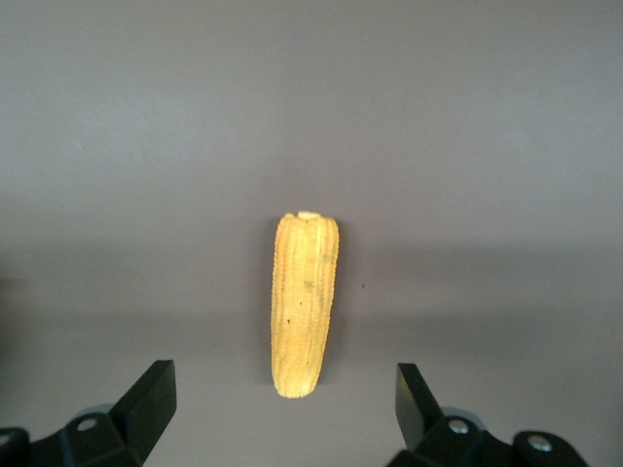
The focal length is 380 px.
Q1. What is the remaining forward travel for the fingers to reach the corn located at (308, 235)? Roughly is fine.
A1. Roughly 5 in

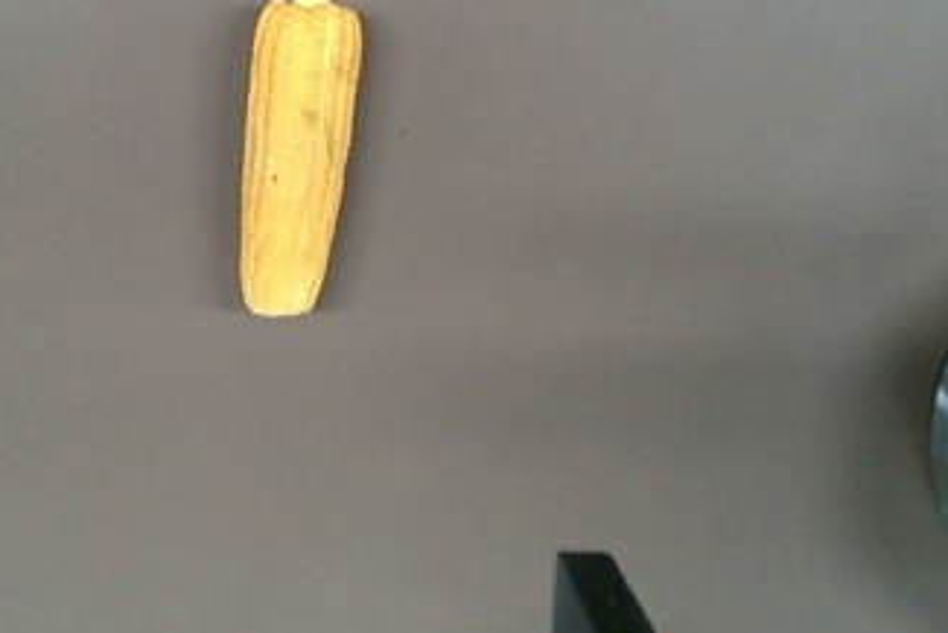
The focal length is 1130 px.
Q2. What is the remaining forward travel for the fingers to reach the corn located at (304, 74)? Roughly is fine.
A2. Roughly 15 in

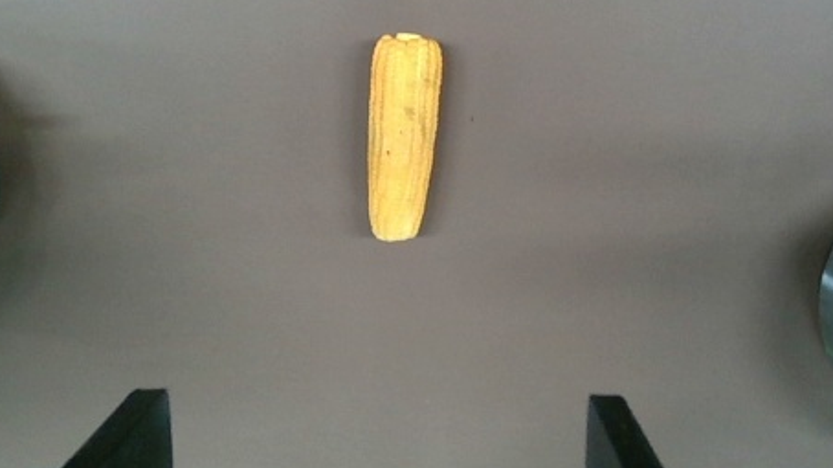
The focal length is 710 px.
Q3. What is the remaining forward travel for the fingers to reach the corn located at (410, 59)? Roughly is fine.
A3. Roughly 14 in

